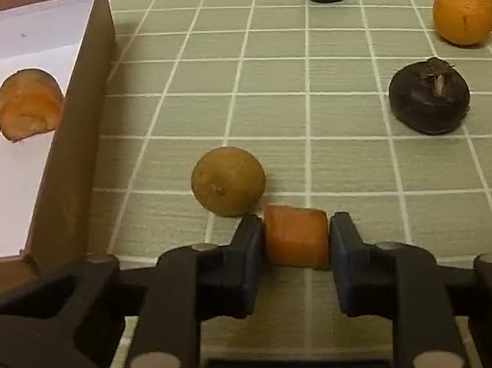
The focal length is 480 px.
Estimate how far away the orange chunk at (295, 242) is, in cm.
16.0
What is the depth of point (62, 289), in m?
0.081
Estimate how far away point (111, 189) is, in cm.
19.3
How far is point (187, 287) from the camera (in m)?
0.083
